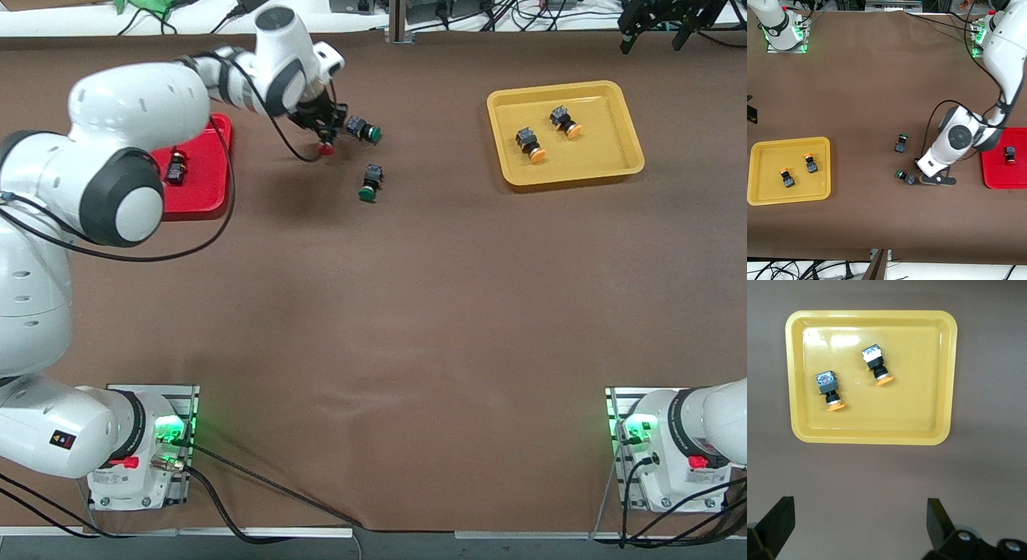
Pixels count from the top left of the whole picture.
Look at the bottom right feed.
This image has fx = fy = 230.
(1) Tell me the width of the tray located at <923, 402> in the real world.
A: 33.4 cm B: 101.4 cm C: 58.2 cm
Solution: A
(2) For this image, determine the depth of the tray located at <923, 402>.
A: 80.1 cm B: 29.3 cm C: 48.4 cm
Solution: C
